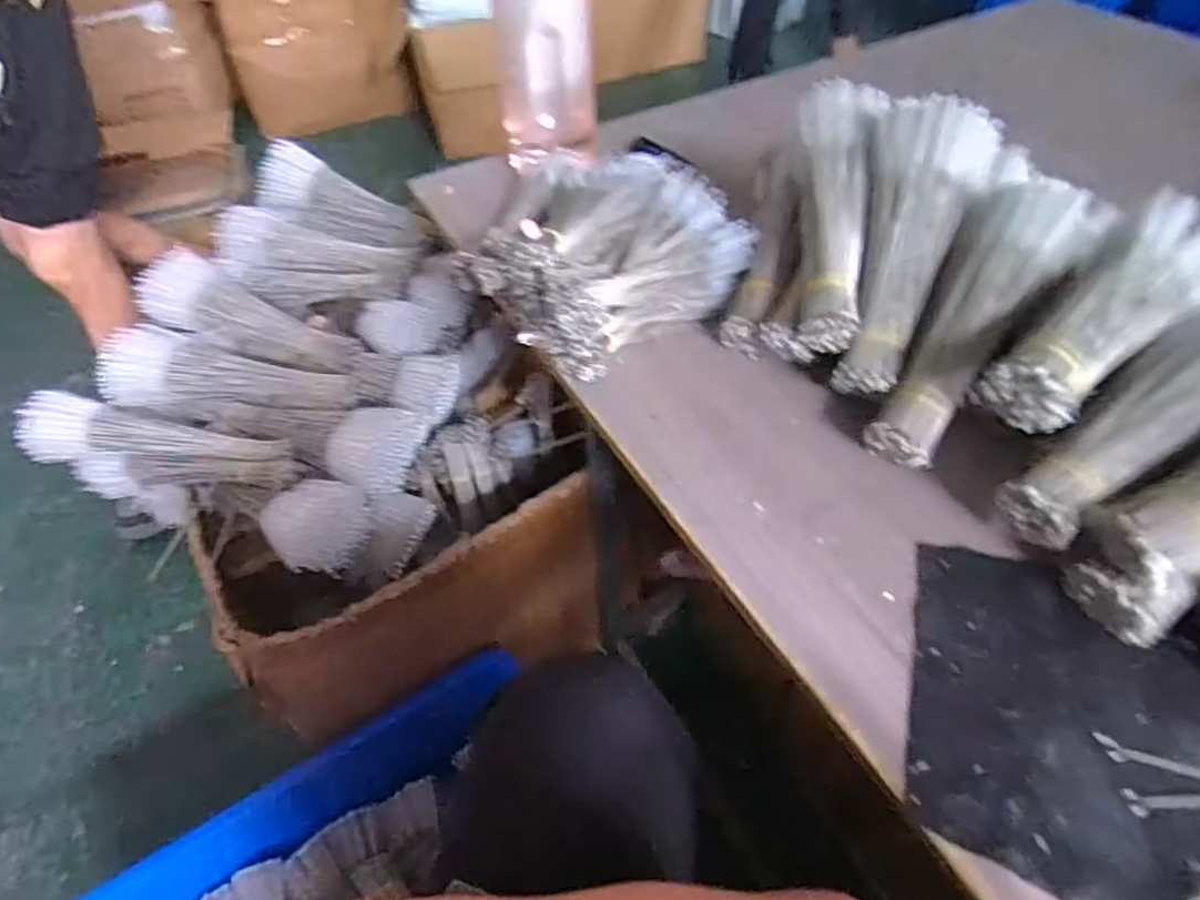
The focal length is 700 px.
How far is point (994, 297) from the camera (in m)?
0.518
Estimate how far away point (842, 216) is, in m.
0.568
